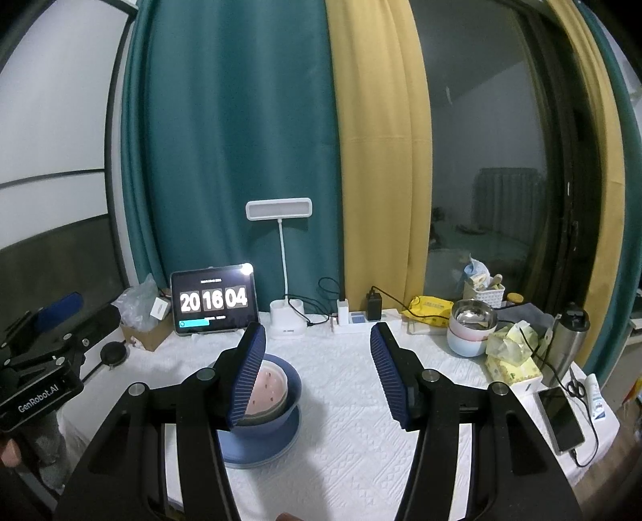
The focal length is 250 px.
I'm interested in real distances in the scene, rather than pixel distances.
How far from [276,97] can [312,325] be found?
62.1 centimetres

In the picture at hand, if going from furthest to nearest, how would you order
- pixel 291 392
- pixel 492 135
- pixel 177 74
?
pixel 492 135, pixel 177 74, pixel 291 392

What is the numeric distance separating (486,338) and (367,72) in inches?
24.90

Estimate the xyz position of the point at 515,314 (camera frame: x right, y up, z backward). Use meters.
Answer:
(0.492, -0.132, -0.462)

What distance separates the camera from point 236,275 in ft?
2.179

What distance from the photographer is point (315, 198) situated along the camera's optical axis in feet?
2.064

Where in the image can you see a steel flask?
(568, 341)

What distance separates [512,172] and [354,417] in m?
1.193

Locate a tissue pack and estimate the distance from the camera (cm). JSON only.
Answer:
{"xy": [512, 357], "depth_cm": 34.0}

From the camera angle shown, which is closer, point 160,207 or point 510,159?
point 160,207

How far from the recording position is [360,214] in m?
0.584

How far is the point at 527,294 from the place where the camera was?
100.9 centimetres

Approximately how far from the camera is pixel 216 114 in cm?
54.9

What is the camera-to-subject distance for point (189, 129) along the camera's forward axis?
0.546 m

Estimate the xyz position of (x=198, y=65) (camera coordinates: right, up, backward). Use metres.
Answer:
(-0.342, 0.561, -0.472)

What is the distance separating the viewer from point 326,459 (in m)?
0.288

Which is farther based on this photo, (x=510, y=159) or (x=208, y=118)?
(x=510, y=159)

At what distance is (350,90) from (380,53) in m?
0.124

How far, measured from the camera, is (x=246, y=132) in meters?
0.564
